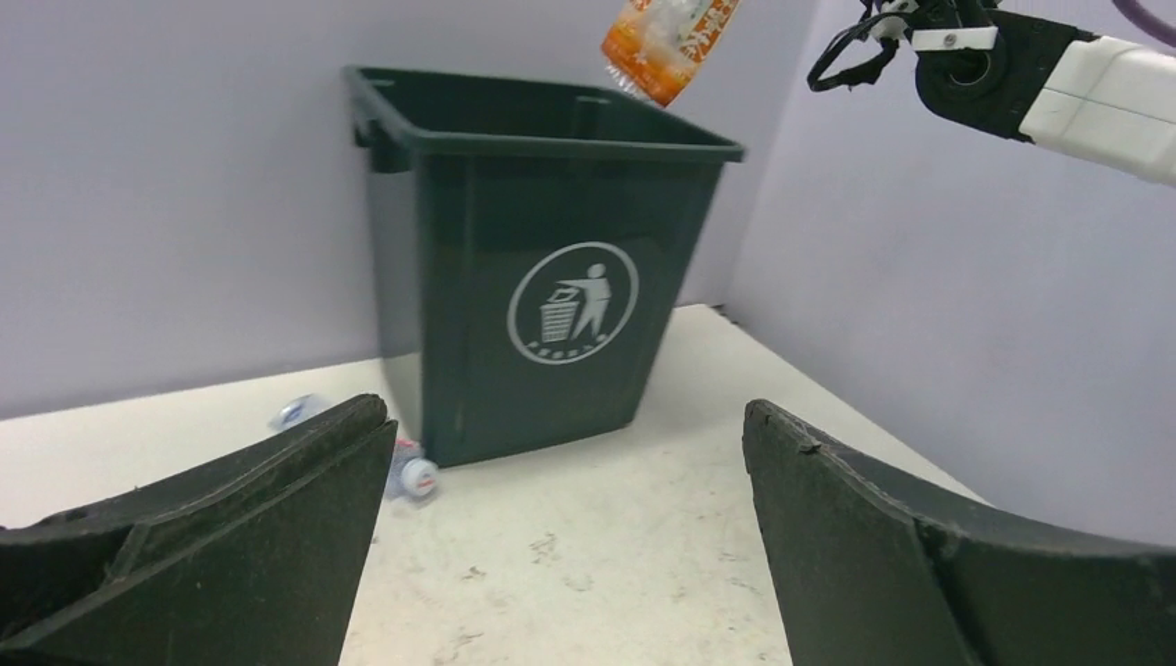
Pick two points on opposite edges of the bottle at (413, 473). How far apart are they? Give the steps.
Physical size ≈ 5.3 cm
Edge pixels: (408, 497), (420, 445)
Size in pixels = √((420 − 408)² + (497 − 445)²) = 53 px
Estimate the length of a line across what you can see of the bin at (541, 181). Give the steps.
Physical size ≈ 40.6 cm
Edge pixels: (539, 82), (587, 435)
Size in pixels = √((587 − 539)² + (435 − 82)²) = 356 px
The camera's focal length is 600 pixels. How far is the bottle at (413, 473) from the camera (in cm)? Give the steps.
Distance = focal length × physical size ÷ size in pixels = 600 × 5.3 ÷ 53 = 60.0 cm
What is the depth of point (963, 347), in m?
0.755
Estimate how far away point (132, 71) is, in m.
0.501
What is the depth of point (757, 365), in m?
0.899
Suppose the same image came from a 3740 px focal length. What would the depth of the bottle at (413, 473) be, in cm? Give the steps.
Distance = focal length × physical size ÷ size in pixels = 3740 × 5.3 ÷ 53 = 374.0 cm
